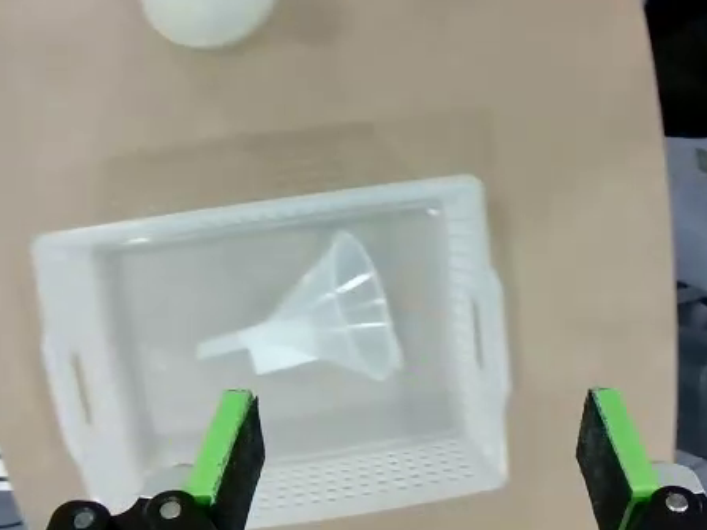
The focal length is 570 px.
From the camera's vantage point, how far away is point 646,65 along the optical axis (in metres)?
0.417

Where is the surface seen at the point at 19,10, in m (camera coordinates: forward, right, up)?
(0.382, -0.280, 0.205)

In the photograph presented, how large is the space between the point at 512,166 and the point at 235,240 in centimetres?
21.3

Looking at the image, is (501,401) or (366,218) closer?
(501,401)

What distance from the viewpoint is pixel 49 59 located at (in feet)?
1.274

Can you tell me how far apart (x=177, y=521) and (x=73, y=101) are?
0.393 meters

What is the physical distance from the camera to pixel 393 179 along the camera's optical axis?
0.413 m

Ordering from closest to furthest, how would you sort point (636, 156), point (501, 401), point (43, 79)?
point (501, 401)
point (43, 79)
point (636, 156)

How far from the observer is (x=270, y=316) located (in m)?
0.416

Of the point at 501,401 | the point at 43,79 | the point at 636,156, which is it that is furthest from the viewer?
the point at 636,156

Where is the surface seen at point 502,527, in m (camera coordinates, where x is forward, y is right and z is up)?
(0.444, 0.124, -0.227)

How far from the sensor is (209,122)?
401mm

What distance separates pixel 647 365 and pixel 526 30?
0.298 m

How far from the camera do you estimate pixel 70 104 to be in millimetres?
393

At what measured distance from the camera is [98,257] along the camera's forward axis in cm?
40.5

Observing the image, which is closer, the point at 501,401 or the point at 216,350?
the point at 501,401

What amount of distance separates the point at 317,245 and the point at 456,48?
18.2 cm

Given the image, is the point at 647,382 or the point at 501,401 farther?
the point at 647,382

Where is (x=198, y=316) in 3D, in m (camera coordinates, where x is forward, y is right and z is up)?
(0.413, -0.116, -0.038)

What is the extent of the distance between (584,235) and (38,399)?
46.1cm

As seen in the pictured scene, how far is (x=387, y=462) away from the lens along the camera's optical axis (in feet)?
1.351

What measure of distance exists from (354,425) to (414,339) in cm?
8.1

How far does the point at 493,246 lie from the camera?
1.383 ft
